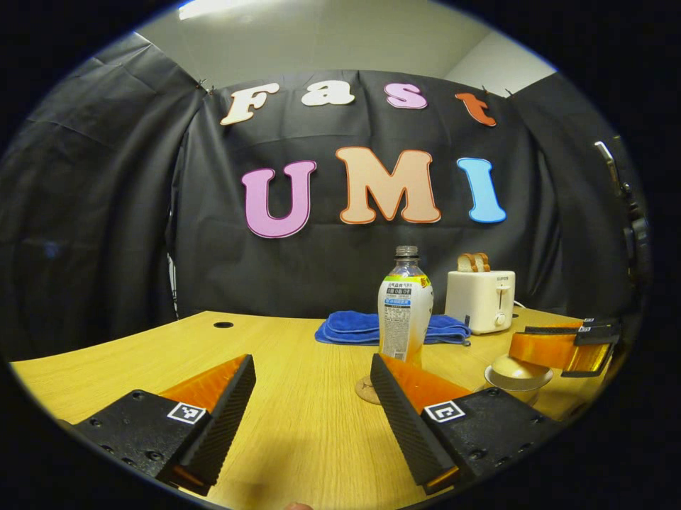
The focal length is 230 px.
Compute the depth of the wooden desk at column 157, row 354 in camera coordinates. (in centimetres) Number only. 26.5
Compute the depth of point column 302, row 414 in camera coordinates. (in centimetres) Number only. 18.7
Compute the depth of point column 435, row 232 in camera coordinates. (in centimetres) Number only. 75.6
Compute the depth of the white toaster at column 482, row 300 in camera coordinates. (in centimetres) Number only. 43.1
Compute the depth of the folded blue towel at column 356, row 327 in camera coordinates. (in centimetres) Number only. 48.2
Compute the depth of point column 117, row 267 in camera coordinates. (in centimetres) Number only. 41.5
